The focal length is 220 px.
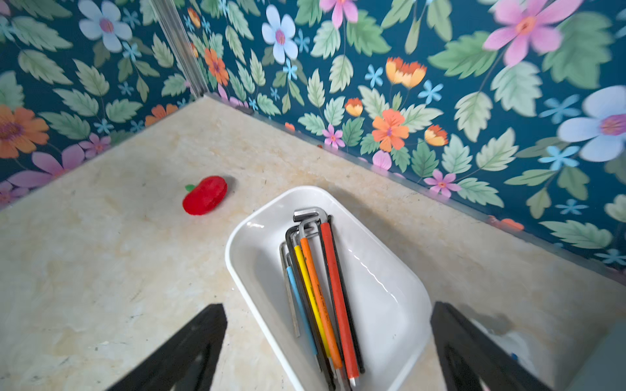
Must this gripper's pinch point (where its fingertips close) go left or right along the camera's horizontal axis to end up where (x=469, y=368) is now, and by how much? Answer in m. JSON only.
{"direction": "right", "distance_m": 0.050}

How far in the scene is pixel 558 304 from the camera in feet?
0.986

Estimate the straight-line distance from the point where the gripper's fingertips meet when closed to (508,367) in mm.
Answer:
62

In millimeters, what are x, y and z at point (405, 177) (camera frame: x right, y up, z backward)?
(170, 26, -434)

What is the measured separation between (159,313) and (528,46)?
53.6 centimetres

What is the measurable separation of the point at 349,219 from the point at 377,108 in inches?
8.00

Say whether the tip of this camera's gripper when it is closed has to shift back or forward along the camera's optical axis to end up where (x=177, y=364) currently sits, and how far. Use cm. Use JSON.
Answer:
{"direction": "back", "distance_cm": 2.7}

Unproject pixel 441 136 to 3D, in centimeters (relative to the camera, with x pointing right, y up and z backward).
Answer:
(19.2, 8.1, -34.7)

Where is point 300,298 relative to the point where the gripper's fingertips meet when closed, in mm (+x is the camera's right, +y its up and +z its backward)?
(-26, -83, -199)

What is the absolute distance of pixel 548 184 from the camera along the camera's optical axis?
0.988 ft

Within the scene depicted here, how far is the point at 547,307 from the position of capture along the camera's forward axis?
299 mm

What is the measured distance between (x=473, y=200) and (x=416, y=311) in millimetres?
234

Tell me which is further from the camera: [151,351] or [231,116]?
[231,116]

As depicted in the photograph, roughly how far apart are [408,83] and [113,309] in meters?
0.517

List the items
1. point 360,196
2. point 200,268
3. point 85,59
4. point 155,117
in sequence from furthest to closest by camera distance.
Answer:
point 155,117, point 85,59, point 360,196, point 200,268

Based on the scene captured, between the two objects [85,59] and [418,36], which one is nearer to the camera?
[418,36]

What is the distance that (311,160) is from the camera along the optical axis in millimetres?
482

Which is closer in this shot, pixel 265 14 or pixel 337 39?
pixel 337 39

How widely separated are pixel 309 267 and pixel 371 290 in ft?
0.302

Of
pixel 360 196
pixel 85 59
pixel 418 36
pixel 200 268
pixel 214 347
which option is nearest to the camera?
pixel 214 347

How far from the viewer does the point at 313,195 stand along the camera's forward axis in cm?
34.0

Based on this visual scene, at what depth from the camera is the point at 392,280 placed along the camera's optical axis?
28.5cm

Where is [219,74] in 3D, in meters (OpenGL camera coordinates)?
(-0.275, 0.299, -0.601)

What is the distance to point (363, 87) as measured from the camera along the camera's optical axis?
0.382 metres

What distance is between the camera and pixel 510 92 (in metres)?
0.267

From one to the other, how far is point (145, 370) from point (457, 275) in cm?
37.2

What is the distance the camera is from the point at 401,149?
403 mm
